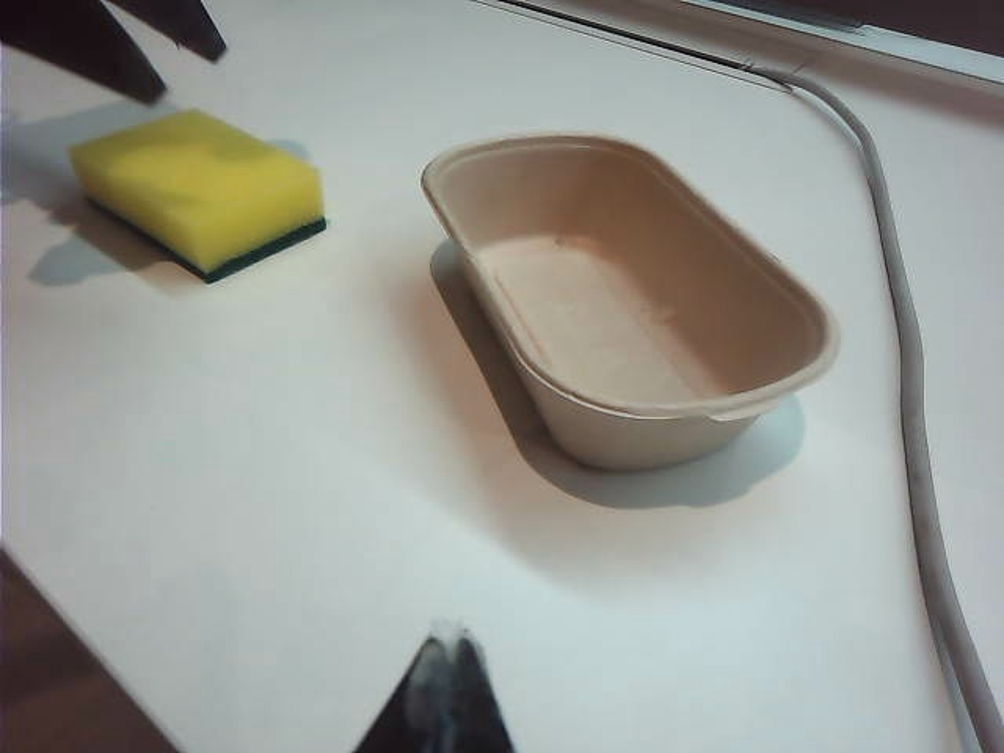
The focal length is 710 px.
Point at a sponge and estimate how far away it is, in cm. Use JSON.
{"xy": [196, 179], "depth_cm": 32.6}
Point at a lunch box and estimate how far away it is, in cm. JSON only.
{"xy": [628, 432], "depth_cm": 22.0}
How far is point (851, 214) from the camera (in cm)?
40.2
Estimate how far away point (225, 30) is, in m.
0.571
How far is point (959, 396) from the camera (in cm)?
29.3
